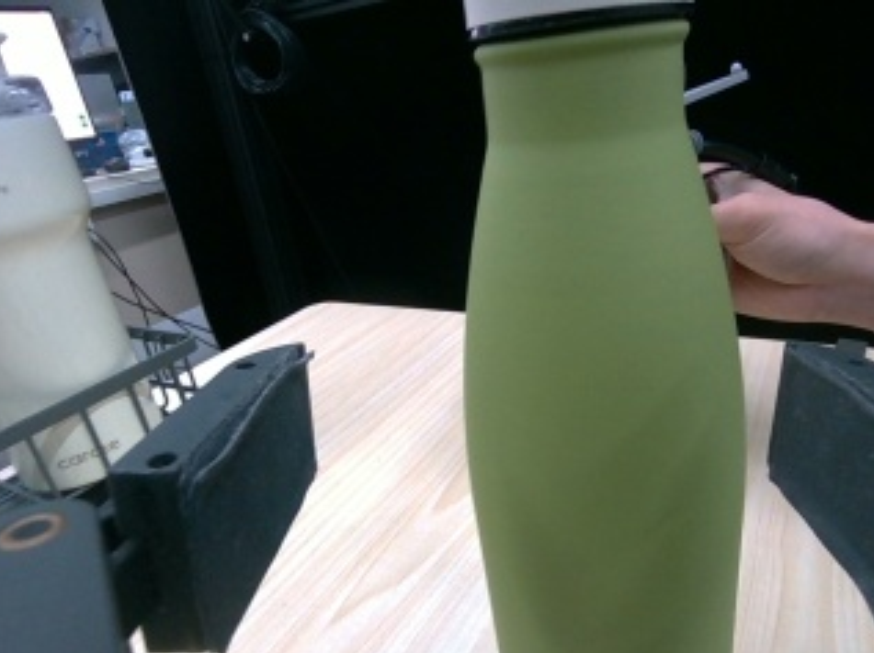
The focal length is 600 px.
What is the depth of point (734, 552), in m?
0.14
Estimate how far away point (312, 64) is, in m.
1.39
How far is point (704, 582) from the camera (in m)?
0.14
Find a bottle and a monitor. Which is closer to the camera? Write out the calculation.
Bottle: at (605, 387), depth ≈ 11.4 cm
Monitor: at (34, 59), depth ≈ 175.0 cm
Depths: 11.4 < 175.0
Closer to the camera: bottle
